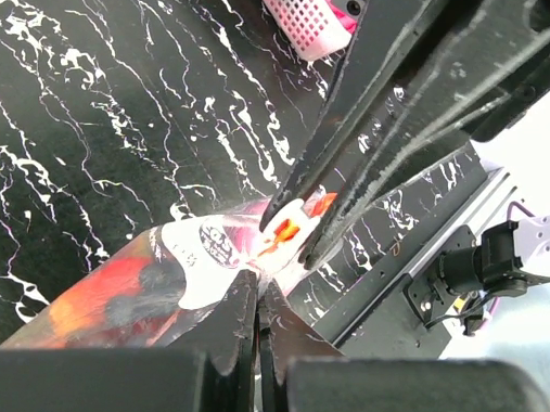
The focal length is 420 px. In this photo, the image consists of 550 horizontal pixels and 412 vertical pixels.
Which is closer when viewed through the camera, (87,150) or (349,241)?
(87,150)

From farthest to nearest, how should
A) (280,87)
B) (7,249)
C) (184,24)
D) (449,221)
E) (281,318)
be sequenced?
(449,221) > (280,87) > (184,24) > (7,249) > (281,318)

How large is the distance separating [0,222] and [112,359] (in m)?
0.39

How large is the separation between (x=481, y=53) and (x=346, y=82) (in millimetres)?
31

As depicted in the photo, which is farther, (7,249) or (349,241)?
(349,241)

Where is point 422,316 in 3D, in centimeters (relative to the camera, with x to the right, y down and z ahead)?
(20.5, 15.3, 58.4)

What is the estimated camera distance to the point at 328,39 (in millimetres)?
543

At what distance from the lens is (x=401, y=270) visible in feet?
2.00

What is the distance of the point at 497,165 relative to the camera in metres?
0.84

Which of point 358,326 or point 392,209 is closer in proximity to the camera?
point 358,326

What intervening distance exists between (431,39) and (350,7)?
39 mm

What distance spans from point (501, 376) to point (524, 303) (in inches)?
32.80

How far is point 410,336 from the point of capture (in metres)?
0.57

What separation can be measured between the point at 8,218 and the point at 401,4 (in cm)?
37.0

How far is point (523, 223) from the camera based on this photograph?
508mm

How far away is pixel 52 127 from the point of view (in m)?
0.40

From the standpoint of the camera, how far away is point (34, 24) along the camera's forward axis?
0.42 meters

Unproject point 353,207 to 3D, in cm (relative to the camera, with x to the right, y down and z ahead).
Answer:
(2.2, 0.1, 11.8)

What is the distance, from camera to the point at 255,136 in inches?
20.76

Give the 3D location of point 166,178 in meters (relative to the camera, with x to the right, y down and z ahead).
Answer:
(-0.115, -0.029, 0.448)

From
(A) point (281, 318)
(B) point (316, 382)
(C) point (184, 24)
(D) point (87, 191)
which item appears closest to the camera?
(B) point (316, 382)

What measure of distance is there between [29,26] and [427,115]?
0.45 metres

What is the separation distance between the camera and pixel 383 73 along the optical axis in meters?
0.11
